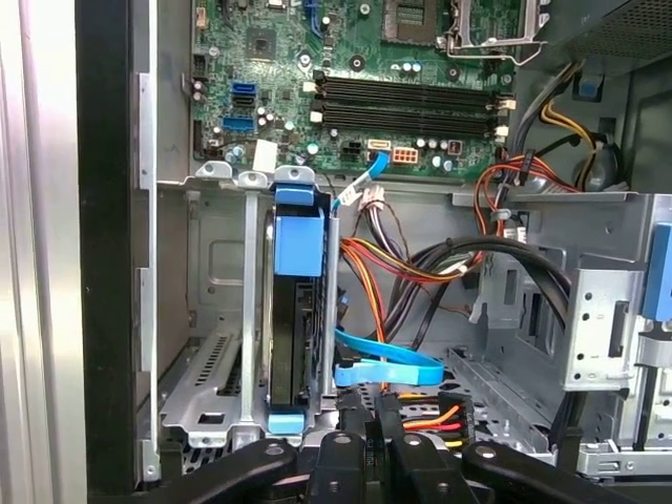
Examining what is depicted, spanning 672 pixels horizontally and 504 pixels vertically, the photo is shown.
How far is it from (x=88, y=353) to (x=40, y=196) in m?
0.219

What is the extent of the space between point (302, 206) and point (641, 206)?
0.545 feet

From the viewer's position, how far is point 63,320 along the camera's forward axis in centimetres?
33.4

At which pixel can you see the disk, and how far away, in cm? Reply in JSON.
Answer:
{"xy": [295, 305], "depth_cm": 19.4}

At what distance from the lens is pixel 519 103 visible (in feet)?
1.113

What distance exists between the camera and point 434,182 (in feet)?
1.126

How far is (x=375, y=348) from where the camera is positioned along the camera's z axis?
0.244 m

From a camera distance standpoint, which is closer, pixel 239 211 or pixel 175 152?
pixel 175 152

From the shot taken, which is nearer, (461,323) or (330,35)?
(330,35)

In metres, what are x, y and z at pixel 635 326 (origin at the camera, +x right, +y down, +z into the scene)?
(0.148, 0.034, 0.203)

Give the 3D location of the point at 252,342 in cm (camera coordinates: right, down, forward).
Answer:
(-3.9, 4.0, 19.3)

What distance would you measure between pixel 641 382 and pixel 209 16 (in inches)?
14.06

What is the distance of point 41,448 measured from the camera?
346 mm

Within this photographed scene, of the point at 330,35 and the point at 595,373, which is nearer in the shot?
the point at 595,373

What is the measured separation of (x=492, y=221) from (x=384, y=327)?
0.123 m

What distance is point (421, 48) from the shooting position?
1.044ft

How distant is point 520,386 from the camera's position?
0.997 ft

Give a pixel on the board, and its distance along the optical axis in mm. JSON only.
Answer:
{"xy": [347, 74], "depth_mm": 315}

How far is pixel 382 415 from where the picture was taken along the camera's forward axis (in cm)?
13.5
